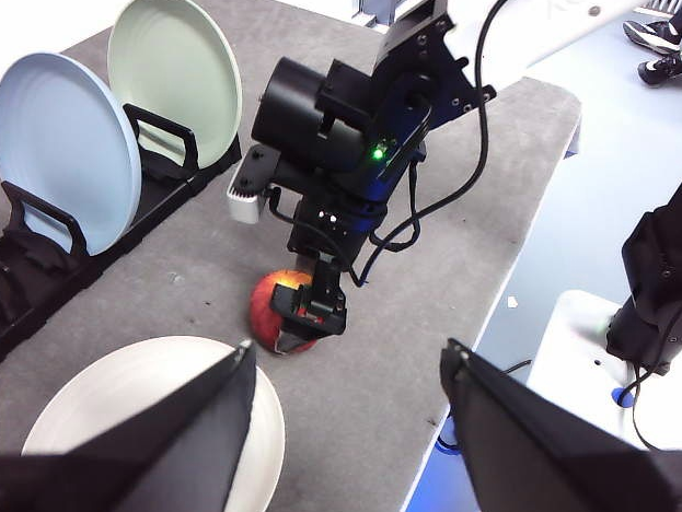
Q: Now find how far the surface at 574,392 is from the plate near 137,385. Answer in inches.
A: 15.3 inches
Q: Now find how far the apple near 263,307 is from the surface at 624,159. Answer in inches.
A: 75.3 inches
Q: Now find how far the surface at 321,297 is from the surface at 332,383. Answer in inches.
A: 4.3 inches
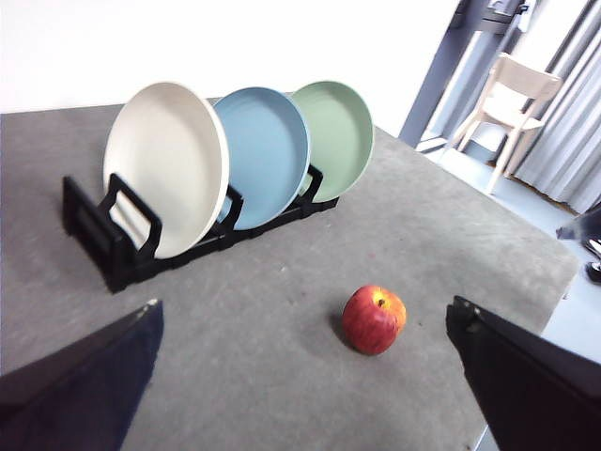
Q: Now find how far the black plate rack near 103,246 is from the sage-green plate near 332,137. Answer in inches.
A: 15.4 inches
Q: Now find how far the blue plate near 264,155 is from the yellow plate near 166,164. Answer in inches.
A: 5.2 inches
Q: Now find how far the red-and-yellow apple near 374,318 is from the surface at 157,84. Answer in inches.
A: 14.5 inches
